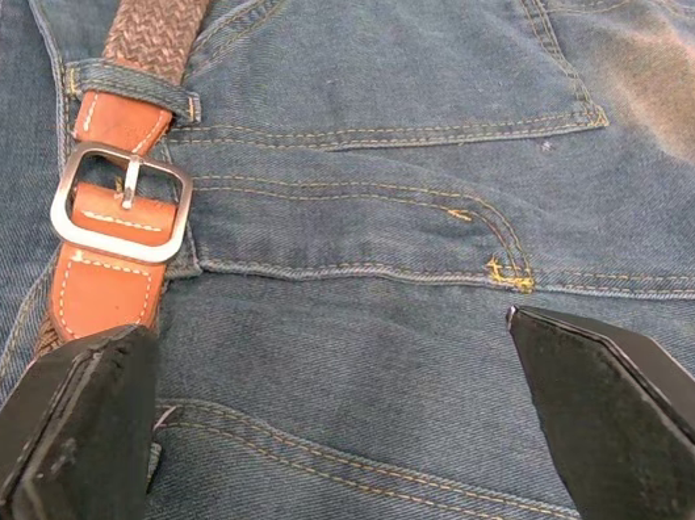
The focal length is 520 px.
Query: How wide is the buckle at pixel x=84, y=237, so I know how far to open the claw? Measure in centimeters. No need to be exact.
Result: 4 cm
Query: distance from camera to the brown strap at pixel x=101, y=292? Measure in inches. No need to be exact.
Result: Roughly 5 in.
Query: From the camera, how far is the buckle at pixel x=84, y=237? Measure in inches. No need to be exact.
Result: I'd say 5 in.
